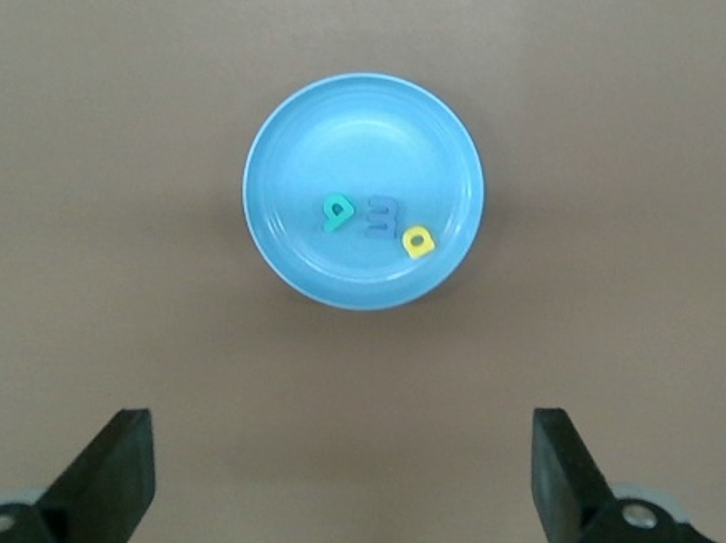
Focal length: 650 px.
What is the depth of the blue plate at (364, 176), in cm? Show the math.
Real size ≈ 19.7 cm
Edge pixels: (279, 107), (447, 275)
Size in the image = √((447 - 279)² + (275 - 107)²) = 238 px
Distance = focal length × real size / size in the image = 650 × 19.7 / 238 = 53.8 cm
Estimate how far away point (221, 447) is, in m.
0.589
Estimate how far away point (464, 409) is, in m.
0.586
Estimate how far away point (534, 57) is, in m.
0.540
